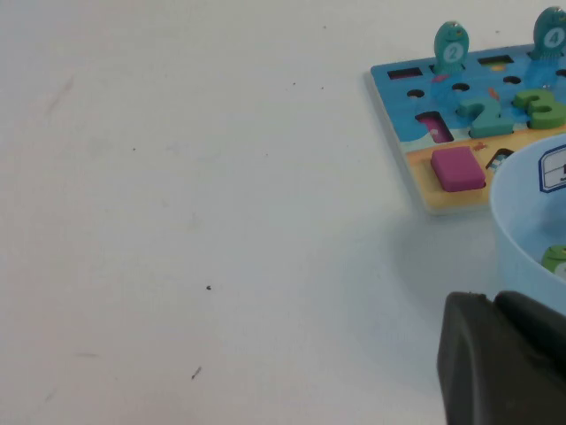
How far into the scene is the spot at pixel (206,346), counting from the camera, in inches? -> 10.0 inches.
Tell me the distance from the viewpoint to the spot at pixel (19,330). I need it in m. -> 0.276 metres.
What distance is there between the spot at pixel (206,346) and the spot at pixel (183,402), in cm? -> 2.9 centimetres.
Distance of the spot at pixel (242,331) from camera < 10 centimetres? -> Nope.
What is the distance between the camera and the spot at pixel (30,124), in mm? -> 431 millimetres.
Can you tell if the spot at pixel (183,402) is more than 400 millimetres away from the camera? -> Nope.
